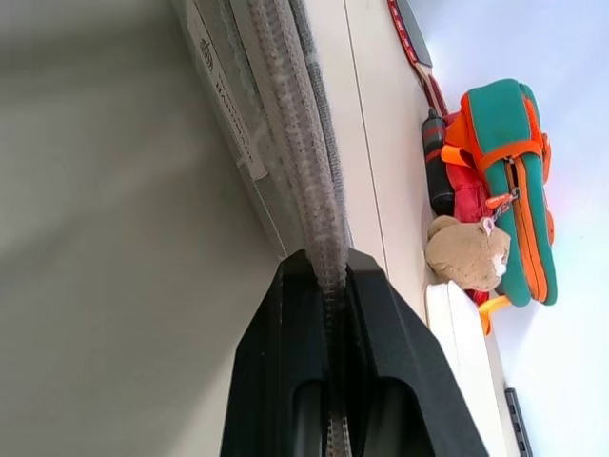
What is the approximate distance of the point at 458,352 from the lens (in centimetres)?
30.4

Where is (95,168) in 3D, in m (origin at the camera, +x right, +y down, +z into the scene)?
(-0.063, -0.019, 0.116)

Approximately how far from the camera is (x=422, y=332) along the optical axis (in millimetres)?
65

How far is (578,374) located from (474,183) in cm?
32.4

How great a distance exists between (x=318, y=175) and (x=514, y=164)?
0.41m

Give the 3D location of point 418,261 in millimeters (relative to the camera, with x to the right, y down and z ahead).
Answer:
(110, 30, 348)

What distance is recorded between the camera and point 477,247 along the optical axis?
35.1 cm

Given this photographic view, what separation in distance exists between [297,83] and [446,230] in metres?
0.34

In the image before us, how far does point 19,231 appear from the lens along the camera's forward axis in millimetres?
96

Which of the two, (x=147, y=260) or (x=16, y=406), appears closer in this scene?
(x=16, y=406)

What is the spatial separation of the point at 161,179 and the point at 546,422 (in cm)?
62.8

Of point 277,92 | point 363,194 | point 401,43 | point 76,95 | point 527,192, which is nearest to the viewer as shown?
point 277,92

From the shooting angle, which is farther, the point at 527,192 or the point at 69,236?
the point at 527,192

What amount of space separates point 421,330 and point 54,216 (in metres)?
0.10

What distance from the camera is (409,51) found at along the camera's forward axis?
1.859 ft

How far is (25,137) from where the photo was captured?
0.340 feet

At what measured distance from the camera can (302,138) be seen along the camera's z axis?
6.5 centimetres

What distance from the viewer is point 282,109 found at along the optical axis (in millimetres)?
64

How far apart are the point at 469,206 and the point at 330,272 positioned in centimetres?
38.7

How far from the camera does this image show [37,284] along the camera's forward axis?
0.314ft

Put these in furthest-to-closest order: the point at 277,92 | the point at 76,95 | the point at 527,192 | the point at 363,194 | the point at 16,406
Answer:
the point at 527,192, the point at 363,194, the point at 76,95, the point at 16,406, the point at 277,92

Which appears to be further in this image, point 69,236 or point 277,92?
point 69,236

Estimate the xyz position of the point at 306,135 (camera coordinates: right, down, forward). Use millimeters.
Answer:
(1, -16, 65)
